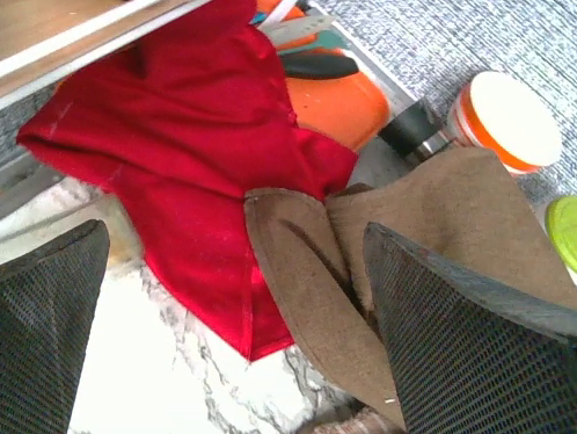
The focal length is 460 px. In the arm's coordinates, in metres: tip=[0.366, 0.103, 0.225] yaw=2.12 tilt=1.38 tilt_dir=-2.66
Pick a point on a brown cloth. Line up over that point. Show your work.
Brown cloth: at (459, 205)
Going straight down, the gripper lands at: (137, 334)
Offset right in the picture ~ 0.254 m
Offset up in the picture ~ 0.105 m
Picture right, in the arm's axes = (cos(yaw), sin(yaw)) = (cos(2.12), sin(2.12)) = (-0.522, 0.853)
Picture up, in the arm's axes = (-sin(yaw), cos(yaw)) = (-0.853, -0.522)
Move = offset right * picture right + offset up * picture up = 0.254 * (-0.522, 0.853) + 0.105 * (-0.853, -0.522) = (-0.222, 0.162) m
New position = tip + move = (0.366, 0.103) + (-0.222, 0.162) = (0.144, 0.265) m
Length of the move = sqrt((-0.222)**2 + 0.162**2) = 0.275 m
Already lined up (within 0.02 m)? 0.275 >= 0.02, so no
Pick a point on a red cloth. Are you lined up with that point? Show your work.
Red cloth: at (177, 122)
Going straight down, the gripper lands at: (137, 334)
Offset right in the picture ~ 0.017 m
Offset up in the picture ~ 0.182 m
Picture right, in the arm's axes = (cos(yaw), sin(yaw)) = (cos(2.12), sin(2.12)) = (-0.522, 0.853)
Picture up, in the arm's axes = (-sin(yaw), cos(yaw)) = (-0.853, -0.522)
Move = offset right * picture right + offset up * picture up = 0.017 * (-0.522, 0.853) + 0.182 * (-0.853, -0.522) = (-0.164, -0.081) m
New position = tip + move = (0.366, 0.103) + (-0.164, -0.081) = (0.202, 0.022) m
Length of the move = sqrt((-0.164)**2 + (-0.081)**2) = 0.183 m
Lined up (within 0.02 m)? 0.183 >= 0.02, so no
